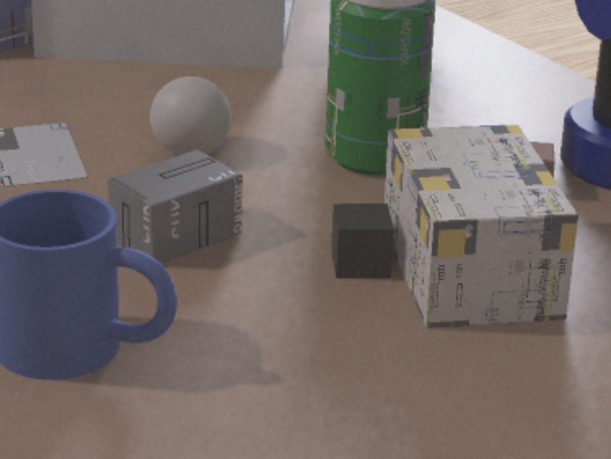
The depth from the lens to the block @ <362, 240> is 912 millimetres.
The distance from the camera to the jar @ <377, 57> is 997 millimetres.
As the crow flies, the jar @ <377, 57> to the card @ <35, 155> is 235 millimetres.
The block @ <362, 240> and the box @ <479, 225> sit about 85 millimetres from each other.
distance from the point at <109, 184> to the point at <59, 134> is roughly 157 millimetres
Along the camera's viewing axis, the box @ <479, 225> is 852 millimetres out.
